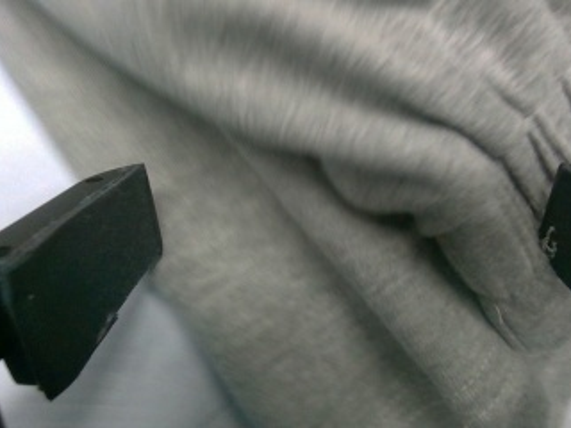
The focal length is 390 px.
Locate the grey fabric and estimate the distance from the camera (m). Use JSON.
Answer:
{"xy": [343, 195], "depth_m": 0.082}

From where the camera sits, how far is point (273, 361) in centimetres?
9.4

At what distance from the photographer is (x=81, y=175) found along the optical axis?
0.10 m

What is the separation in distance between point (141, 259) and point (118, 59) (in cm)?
4.3

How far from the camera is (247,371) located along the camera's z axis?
9.5 cm

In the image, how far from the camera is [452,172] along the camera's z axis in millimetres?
71

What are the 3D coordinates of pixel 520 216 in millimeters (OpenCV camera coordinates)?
(49, 1, 76)

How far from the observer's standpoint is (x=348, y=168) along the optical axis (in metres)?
0.08

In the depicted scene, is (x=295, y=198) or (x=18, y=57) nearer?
(x=295, y=198)

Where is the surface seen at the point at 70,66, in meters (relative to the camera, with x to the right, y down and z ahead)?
(-0.058, -0.040, 0.110)

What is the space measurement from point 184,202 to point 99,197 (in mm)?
35

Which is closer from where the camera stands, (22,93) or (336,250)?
(336,250)

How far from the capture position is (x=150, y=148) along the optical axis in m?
0.10

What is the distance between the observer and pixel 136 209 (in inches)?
3.13

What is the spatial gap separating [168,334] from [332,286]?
0.141 feet

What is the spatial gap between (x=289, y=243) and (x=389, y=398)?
4.3cm

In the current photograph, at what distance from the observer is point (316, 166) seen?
83mm
